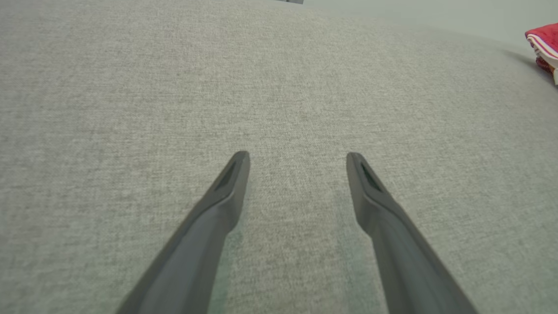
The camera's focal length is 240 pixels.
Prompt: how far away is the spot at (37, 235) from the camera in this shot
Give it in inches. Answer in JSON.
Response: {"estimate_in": 3.5}

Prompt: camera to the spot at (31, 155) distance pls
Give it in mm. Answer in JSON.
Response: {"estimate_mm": 104}

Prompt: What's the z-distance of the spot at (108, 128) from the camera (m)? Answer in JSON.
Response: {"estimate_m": 0.119}

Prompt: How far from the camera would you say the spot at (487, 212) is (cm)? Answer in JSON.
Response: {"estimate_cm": 12.8}

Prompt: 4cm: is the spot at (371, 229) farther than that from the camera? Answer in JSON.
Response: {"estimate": true}

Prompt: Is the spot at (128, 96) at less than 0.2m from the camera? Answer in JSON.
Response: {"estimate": true}

